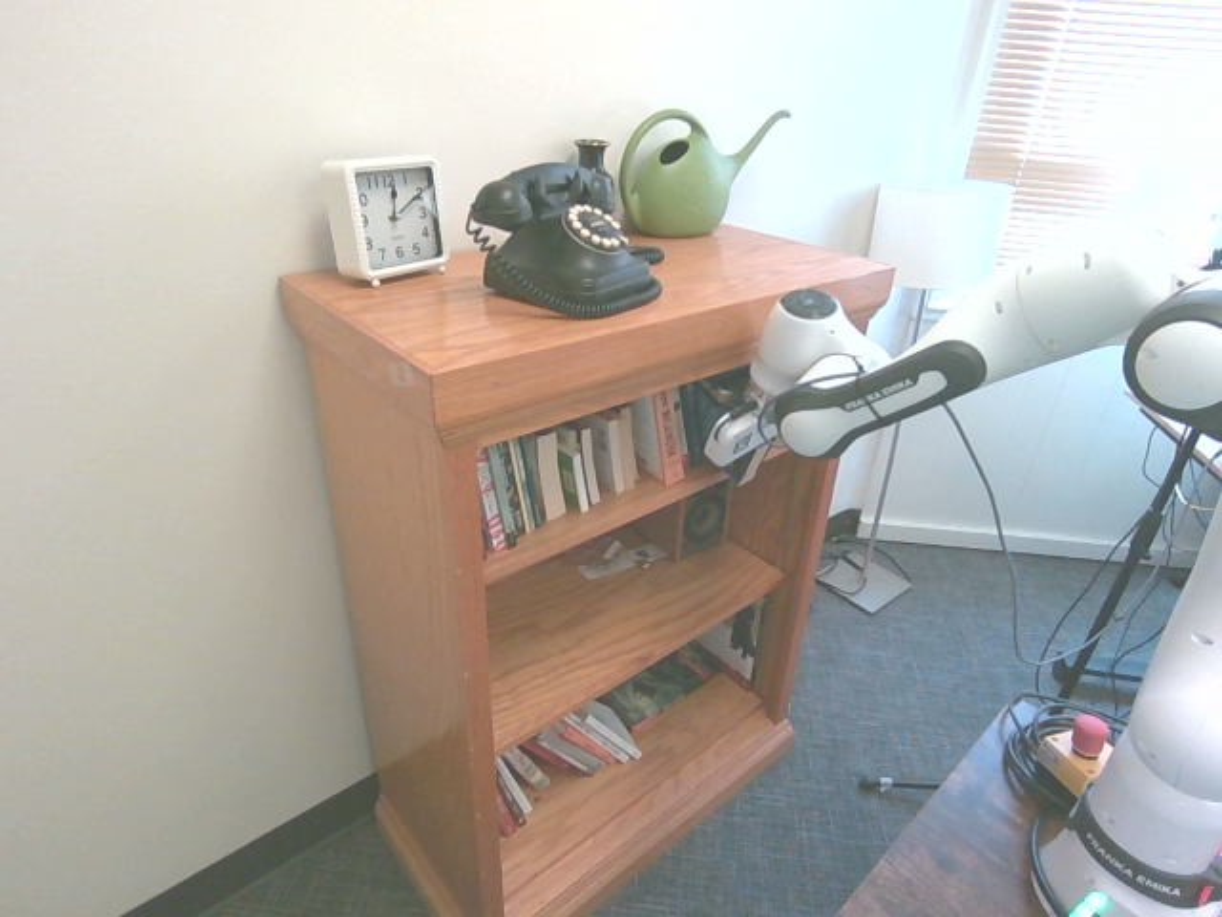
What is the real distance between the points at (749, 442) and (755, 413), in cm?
4.8
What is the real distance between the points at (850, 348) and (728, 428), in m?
0.195
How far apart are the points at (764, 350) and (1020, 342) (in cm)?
31.5
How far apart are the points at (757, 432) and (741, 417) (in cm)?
5.0
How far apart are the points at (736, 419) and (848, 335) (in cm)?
18.5
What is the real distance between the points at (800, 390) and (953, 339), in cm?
18.2
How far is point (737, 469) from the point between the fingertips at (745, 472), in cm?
3.0
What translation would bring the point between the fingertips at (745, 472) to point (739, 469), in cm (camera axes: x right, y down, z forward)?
-1.4, -0.6, -3.0
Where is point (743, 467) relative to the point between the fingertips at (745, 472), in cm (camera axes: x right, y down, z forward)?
-1.1, -1.0, -4.5
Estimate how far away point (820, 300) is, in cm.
93.6
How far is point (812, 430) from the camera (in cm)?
88.2
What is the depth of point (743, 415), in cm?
104.0
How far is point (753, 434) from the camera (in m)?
1.074
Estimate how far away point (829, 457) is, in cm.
90.4
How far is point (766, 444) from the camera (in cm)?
114.6
